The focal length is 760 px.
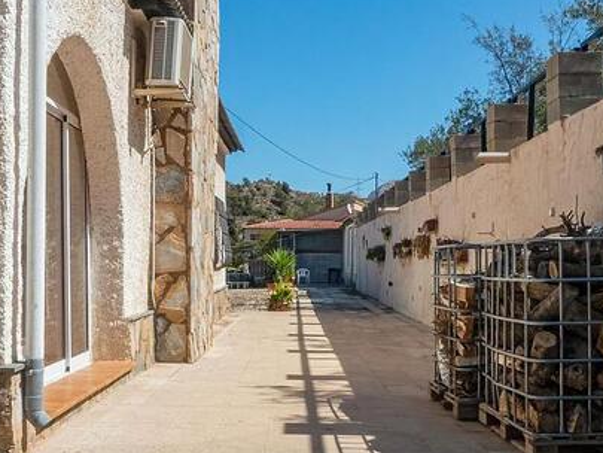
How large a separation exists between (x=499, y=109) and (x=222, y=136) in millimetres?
6916

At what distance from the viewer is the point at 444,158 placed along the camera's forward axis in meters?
13.5

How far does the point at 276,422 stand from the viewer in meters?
5.47

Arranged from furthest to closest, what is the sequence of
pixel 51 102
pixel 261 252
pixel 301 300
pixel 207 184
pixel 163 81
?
1. pixel 261 252
2. pixel 301 300
3. pixel 207 184
4. pixel 163 81
5. pixel 51 102

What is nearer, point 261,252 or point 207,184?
point 207,184

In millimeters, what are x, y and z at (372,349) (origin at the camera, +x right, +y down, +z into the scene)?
(977, 1685, 10222)

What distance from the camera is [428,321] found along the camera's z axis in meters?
13.8

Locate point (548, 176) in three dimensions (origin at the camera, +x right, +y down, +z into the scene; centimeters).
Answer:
(263, -52, 804)

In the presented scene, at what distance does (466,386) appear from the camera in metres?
5.78

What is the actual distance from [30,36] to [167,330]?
15.0 feet

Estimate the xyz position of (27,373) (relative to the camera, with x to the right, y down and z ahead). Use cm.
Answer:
(-161, 87, 442)

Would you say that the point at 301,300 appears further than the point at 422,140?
No

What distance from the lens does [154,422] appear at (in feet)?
17.8

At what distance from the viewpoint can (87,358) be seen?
22.3 feet

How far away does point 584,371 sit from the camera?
4.54m

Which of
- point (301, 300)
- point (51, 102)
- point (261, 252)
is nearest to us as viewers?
point (51, 102)

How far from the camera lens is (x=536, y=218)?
8397 millimetres

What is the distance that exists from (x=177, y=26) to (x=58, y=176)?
207 cm

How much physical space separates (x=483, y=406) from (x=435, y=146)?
30.9 meters

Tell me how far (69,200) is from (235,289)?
1746 cm

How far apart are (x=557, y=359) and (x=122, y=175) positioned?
4.21m

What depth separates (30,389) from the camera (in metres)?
4.46

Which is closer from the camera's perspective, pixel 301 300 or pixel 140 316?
pixel 140 316
